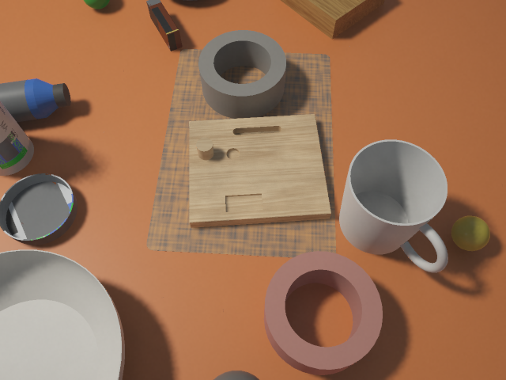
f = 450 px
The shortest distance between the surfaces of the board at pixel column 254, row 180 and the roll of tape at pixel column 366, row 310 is 6 cm.
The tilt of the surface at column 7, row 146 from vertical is 0°.
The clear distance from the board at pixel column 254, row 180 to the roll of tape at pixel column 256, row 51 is 1 cm.
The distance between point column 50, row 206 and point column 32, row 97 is 14 cm.
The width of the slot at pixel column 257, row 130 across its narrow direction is 1 cm.
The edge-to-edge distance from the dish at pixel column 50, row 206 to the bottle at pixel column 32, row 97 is 9 cm.
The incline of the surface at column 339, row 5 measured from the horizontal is 0°.
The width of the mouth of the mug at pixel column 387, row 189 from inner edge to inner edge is 9 cm.
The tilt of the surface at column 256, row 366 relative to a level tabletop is 0°.
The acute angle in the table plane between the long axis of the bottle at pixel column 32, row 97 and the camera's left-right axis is 11°.
